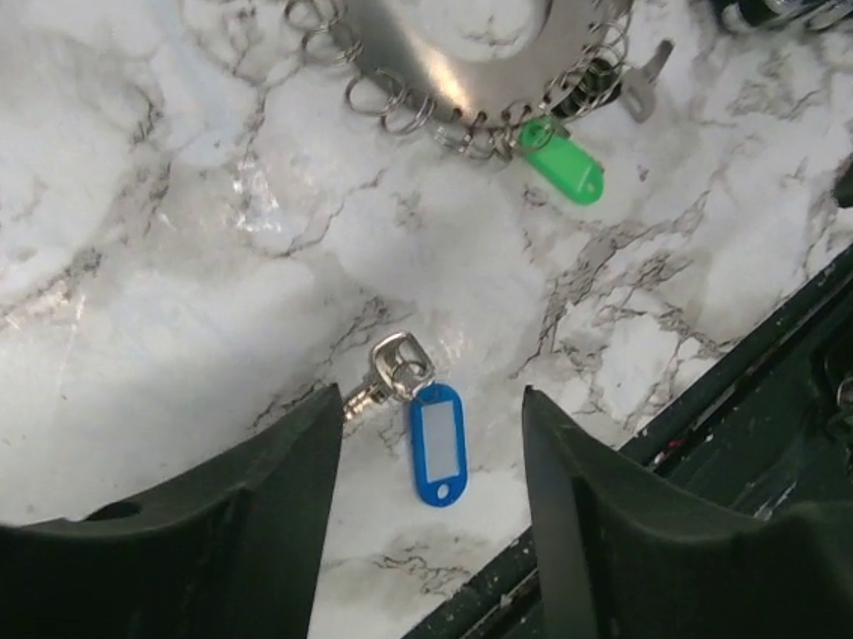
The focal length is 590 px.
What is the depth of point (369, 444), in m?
0.220
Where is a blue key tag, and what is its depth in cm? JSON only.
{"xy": [435, 442], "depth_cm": 23.1}
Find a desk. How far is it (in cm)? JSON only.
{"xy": [154, 262], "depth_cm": 18.8}
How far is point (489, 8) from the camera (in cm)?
25.3
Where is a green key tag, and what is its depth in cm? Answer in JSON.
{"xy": [561, 169], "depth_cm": 26.1}
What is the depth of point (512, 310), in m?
0.252
